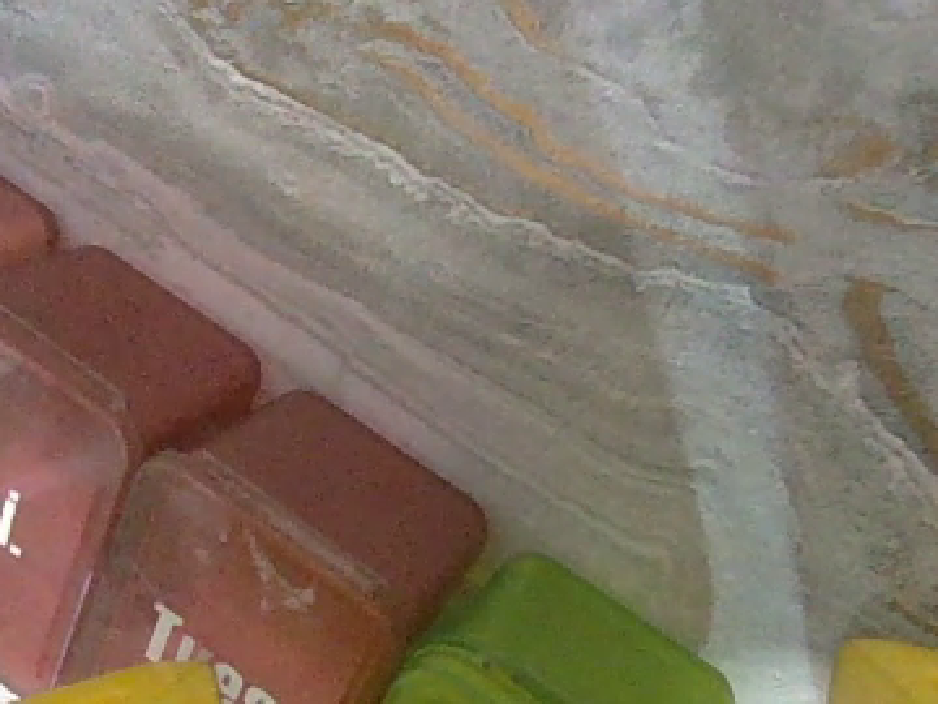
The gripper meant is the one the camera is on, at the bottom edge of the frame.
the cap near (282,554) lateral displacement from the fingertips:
2.1cm left
